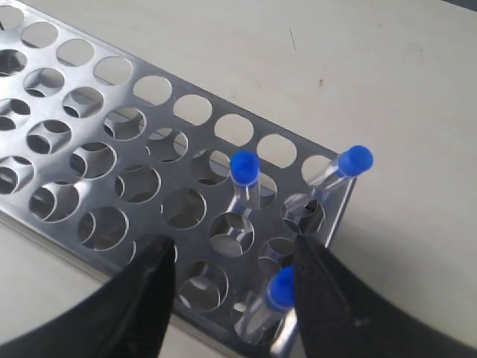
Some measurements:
- How far do the fingertips need to slide left or right to match up with the rack at [90, 159]? Report lengths in mm.
= 75 left
- by how far is the rack at [90, 159] above or below the gripper axis in the wrist cam image
Report lengths in mm.
= 6 up
- The rack at [90, 159]: how far in front of the fingers, along the direction the hand points? Report lengths in mm.
= 80
